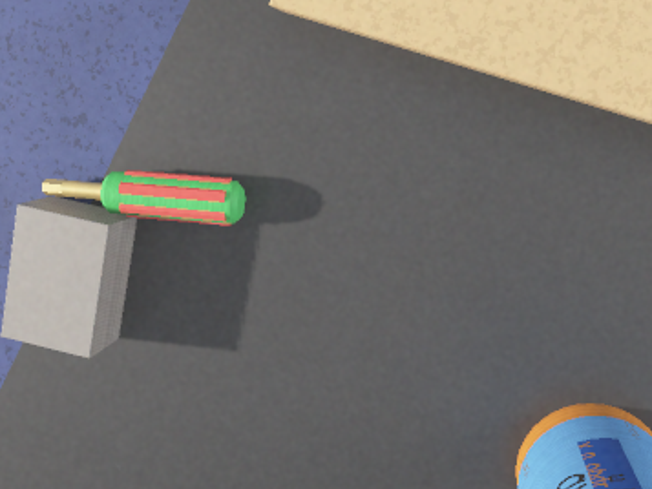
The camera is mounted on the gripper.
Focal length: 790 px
Query: Would the screwdriver at (159, 196) be more than 50 cm from the camera in this shot?
Result: Nope.
Query: Would point (353, 466) be more than 90 cm from the camera in this shot?
Result: Nope.
Query: Would the block at (68, 276) be more than 20 cm from the camera in this shot?
Result: Yep.
Query: Would point (331, 382) be more than 20 cm from the camera in this shot?
Result: Yep.
